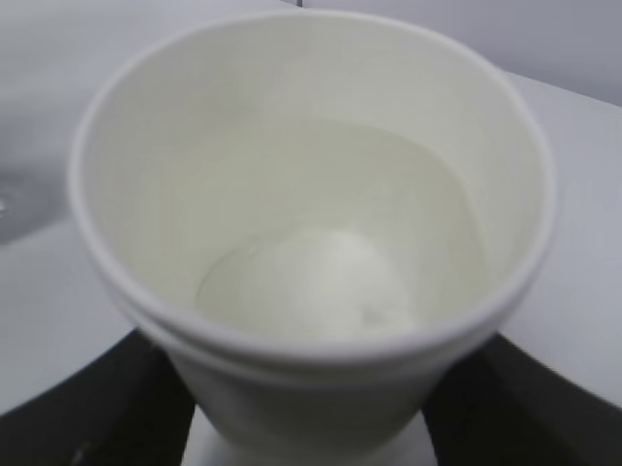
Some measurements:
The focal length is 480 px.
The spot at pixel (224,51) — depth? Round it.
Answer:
approximately 10 cm
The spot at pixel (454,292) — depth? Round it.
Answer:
approximately 10 cm
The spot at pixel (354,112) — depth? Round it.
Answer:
approximately 11 cm
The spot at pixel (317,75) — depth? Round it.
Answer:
approximately 11 cm
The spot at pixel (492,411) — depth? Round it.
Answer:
approximately 7 cm
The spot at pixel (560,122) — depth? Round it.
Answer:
approximately 27 cm
